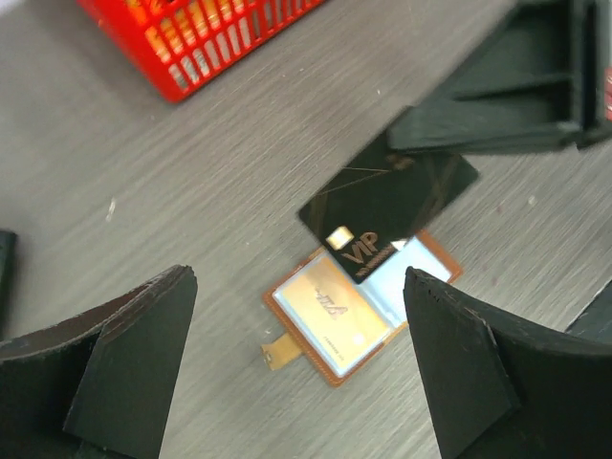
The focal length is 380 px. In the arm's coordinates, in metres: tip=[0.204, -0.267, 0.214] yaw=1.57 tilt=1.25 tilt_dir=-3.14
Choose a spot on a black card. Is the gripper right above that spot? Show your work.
Black card: pixel (385, 195)
Where the gripper would land: (303, 331)
Gap right in the picture: about 0.044 m
Gap up in the picture: about 0.051 m
Picture right, in the arm's axes = (cos(yaw), sin(yaw)) = (cos(1.57), sin(1.57)) = (0.001, 1.000)
Picture up, in the arm's axes = (-sin(yaw), cos(yaw)) = (-1.000, 0.001)
Move = gap right * picture right + gap up * picture up = 0.044 * (0.001, 1.000) + 0.051 * (-1.000, 0.001) = (-0.051, 0.044) m
New position = tip + move = (0.204, -0.267) + (-0.051, 0.044) = (0.153, -0.223) m
Length of the move = sqrt((-0.051)^2 + 0.044^2) = 0.067 m
Lined up (within 0.02 m)? 0.067 >= 0.02, so no
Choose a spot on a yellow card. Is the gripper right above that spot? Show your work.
Yellow card: pixel (321, 295)
Where the gripper would land: (303, 331)
Gap right in the picture: about 0.016 m
Gap up in the picture: about 0.031 m
Picture right, in the arm's axes = (cos(yaw), sin(yaw)) = (cos(1.57), sin(1.57)) = (0.001, 1.000)
Picture up, in the arm's axes = (-sin(yaw), cos(yaw)) = (-1.000, 0.001)
Move = gap right * picture right + gap up * picture up = 0.016 * (0.001, 1.000) + 0.031 * (-1.000, 0.001) = (-0.031, 0.016) m
New position = tip + move = (0.204, -0.267) + (-0.031, 0.016) = (0.173, -0.251) m
Length of the move = sqrt((-0.031)^2 + 0.016^2) = 0.035 m
Lined up (within 0.02 m)? 0.035 >= 0.02, so no
